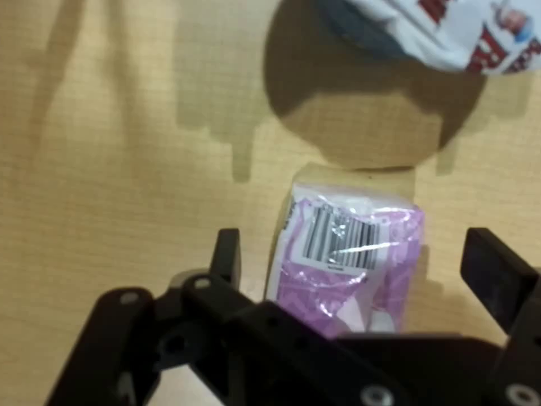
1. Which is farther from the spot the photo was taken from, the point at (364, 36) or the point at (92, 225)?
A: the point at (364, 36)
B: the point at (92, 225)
B
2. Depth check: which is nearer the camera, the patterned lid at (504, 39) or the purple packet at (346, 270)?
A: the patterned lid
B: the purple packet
A
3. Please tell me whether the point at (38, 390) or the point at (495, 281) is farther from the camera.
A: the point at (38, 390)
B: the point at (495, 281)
A
